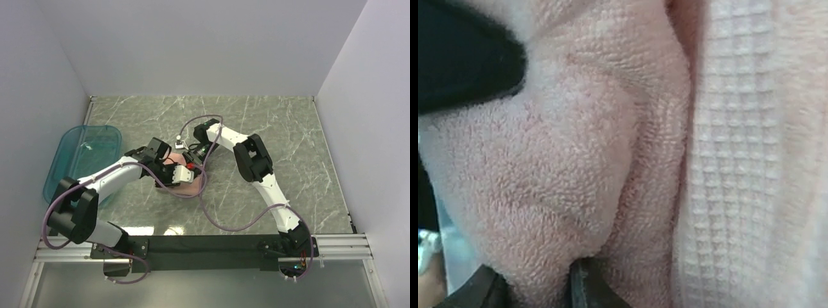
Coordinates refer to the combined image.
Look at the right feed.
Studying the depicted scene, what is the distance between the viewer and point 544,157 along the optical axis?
10.9 cm

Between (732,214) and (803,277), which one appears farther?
(732,214)

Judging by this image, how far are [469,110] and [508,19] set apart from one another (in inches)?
0.94

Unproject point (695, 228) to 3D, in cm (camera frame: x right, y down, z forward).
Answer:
(1.9, 2.0, 13.2)

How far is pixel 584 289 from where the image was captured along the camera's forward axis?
0.337 ft

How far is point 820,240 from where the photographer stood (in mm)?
102

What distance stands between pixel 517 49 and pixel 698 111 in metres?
0.048

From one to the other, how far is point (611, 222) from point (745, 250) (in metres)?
0.034

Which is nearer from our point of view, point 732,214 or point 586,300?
point 586,300

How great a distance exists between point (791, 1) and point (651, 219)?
0.060 meters

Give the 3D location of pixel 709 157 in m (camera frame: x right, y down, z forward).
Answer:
(0.022, 0.001, 0.127)

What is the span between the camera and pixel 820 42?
4.00 inches

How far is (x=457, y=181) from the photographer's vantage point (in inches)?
4.55

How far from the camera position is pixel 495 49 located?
116 millimetres

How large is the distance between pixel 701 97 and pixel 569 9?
0.040m

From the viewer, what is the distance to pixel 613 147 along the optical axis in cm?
11.1

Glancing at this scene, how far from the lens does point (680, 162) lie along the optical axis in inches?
5.06

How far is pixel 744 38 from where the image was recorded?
4.65 inches

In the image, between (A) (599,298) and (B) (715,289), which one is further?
(B) (715,289)

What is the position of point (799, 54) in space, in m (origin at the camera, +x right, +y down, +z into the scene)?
(0.036, -0.020, 0.106)
